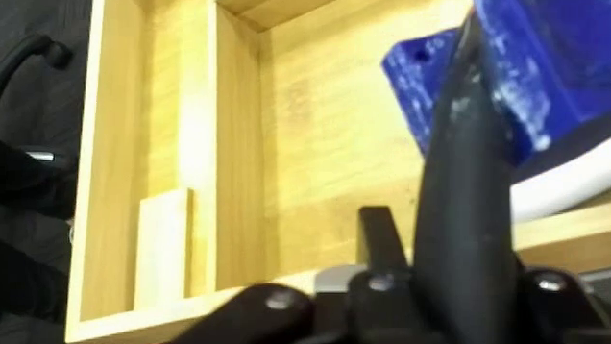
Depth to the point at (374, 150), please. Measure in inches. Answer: 11.1 inches
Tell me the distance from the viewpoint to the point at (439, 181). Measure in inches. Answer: 5.7 inches
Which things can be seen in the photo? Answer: A wooden tray with compartments, a blue object, a curved white object, black gripper parts and dark items at the left edge.
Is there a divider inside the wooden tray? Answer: Yes, there is.
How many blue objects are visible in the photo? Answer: One blue object is visible.
